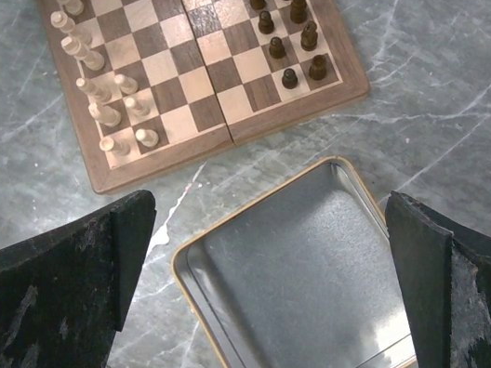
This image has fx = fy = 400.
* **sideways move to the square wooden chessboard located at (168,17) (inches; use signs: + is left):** 4
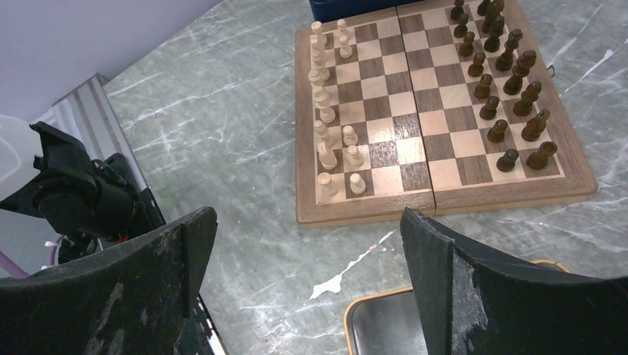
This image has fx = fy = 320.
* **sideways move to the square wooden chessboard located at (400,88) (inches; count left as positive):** -4
